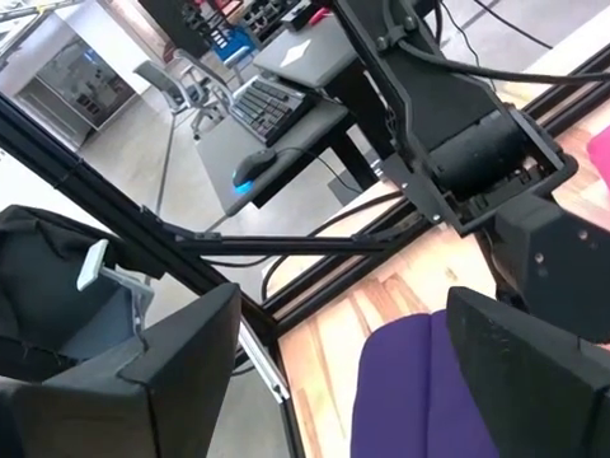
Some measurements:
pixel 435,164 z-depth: 28 cm
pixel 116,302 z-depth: 185 cm
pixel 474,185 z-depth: 28 cm
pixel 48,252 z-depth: 175 cm
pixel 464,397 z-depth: 42 cm
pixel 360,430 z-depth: 47 cm
